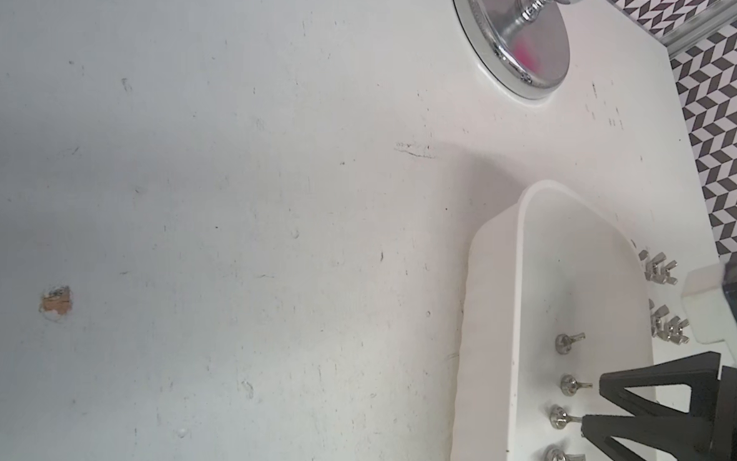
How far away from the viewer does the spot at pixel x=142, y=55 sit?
Roughly 9.4 in from the viewpoint.
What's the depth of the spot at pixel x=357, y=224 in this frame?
Roughly 10.6 in from the viewpoint.
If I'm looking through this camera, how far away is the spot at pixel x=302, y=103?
It's 10.8 in away.
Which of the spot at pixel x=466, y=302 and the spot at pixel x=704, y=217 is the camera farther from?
The more distant is the spot at pixel x=704, y=217.
